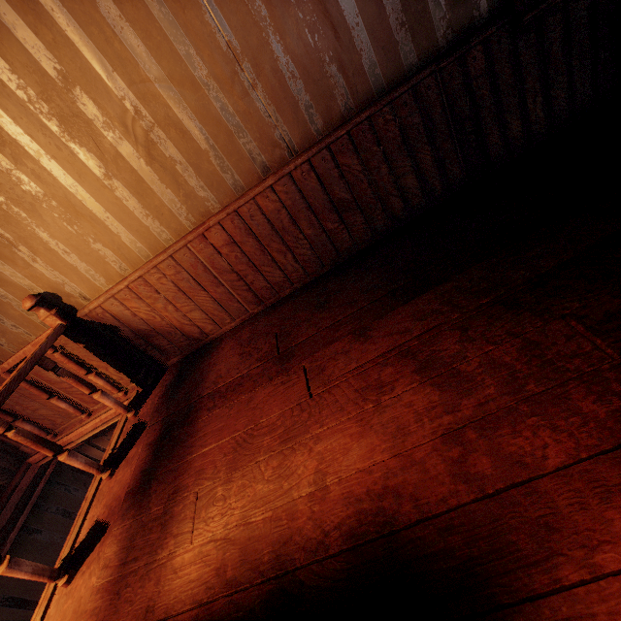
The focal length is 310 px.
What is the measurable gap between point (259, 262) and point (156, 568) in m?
1.93

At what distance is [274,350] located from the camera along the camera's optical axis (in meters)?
2.22

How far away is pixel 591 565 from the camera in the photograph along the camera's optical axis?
809 millimetres

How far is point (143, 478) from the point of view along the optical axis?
2.02 m

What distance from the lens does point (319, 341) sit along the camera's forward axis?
203 cm

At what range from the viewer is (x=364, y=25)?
179 cm

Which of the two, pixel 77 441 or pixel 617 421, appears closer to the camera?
pixel 617 421

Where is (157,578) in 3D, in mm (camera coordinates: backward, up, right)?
(-1461, -1262, -719)

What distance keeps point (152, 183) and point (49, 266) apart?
3.48ft

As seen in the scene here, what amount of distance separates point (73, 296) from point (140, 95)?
1604mm

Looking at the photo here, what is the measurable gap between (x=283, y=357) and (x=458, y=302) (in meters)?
1.13

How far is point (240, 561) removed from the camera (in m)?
1.31

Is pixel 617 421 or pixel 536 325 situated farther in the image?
pixel 536 325

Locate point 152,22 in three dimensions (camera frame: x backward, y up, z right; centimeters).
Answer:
(-167, 155, -85)

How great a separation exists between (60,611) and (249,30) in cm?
330

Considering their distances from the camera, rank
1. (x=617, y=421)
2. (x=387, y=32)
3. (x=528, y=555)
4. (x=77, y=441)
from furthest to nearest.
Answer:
(x=77, y=441) → (x=387, y=32) → (x=617, y=421) → (x=528, y=555)

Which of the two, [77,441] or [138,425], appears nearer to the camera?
[138,425]

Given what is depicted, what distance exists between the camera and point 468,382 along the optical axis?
1.31 meters

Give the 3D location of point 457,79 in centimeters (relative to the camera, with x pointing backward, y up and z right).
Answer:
(-196, 146, 93)

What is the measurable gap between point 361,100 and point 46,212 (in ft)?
7.34

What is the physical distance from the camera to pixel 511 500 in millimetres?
981

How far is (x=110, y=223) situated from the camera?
2.21m

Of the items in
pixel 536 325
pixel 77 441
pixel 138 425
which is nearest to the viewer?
pixel 536 325
